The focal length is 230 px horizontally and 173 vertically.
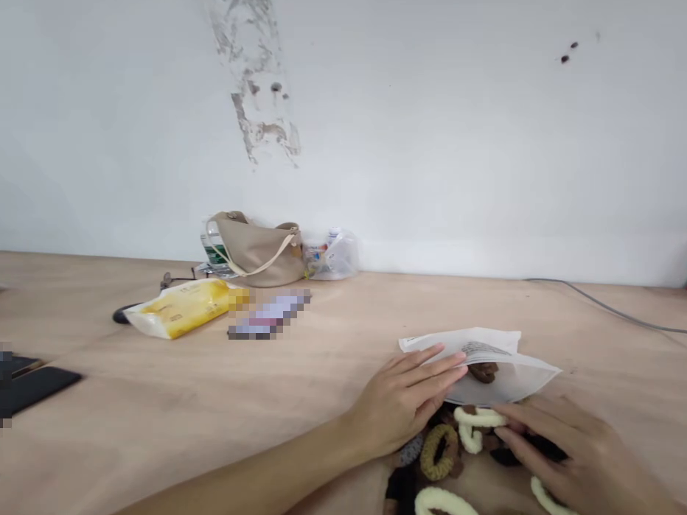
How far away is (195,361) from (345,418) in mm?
276

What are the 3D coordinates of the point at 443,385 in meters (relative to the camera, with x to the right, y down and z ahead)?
(0.097, 0.168, 0.213)

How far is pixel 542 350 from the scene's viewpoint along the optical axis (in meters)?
0.300

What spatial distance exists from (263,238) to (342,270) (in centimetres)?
19.9

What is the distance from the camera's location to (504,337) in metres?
0.295

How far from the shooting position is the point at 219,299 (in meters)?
0.533

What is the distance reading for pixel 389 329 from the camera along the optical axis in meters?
0.406

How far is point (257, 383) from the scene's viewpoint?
13.40 inches

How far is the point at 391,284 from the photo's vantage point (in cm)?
58.5

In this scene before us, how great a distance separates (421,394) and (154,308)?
0.462 metres

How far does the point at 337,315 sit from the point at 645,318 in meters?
0.595

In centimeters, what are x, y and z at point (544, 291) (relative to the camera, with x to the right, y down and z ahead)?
(47.3, 11.0, 45.9)

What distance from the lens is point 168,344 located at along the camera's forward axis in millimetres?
465

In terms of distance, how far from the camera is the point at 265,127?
59.7cm

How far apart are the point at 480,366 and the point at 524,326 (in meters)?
0.163

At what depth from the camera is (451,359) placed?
23.5 centimetres

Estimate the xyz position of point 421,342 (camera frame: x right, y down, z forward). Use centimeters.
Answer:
(11.5, 16.8, 32.7)

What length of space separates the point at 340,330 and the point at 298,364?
92 mm
